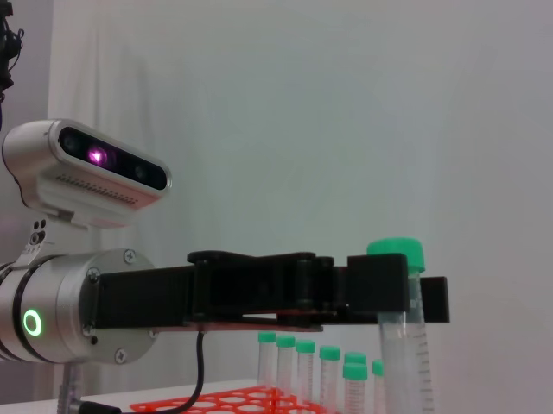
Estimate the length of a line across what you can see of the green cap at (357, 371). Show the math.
True size ≈ 2.3 cm
Edges: (343, 371), (366, 371)
Size in the image = 366 - 343 = 23 px
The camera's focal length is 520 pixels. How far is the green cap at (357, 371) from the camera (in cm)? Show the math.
Depth = focal length × true size / size in the image = 520 × 2.3 / 23 = 52.0 cm
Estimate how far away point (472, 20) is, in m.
0.591
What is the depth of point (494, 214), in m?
0.549
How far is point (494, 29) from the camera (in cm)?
57.3
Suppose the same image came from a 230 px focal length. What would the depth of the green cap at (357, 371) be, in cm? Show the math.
Depth = focal length × true size / size in the image = 230 × 2.3 / 23 = 23.0 cm
